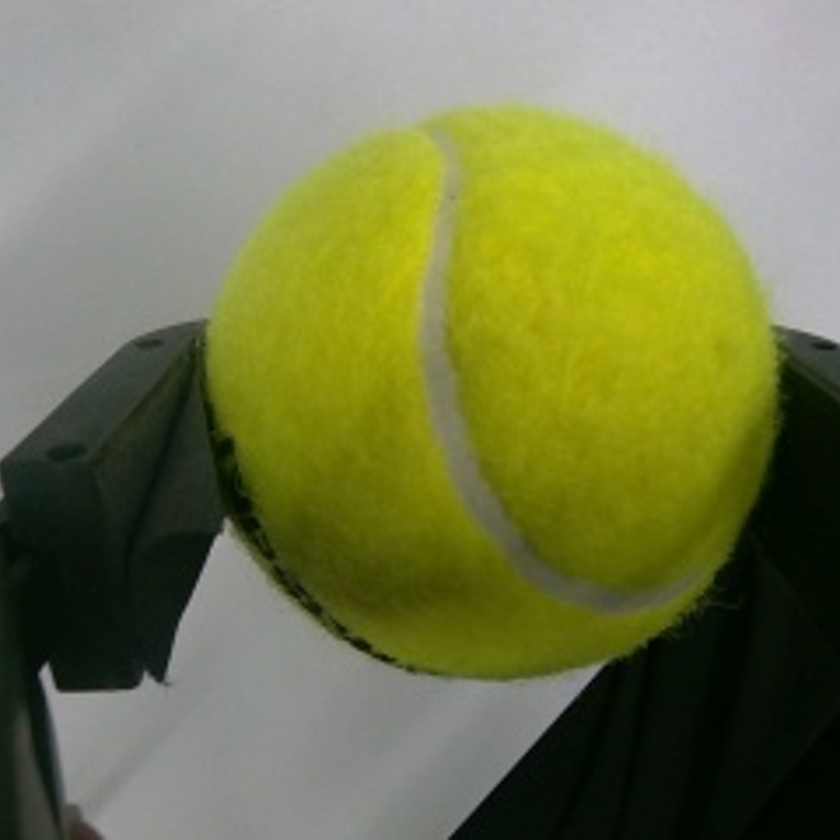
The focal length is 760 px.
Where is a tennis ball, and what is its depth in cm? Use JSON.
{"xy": [491, 358], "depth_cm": 7.0}
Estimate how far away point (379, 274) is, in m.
0.072
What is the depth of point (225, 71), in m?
0.167
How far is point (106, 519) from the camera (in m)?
0.073
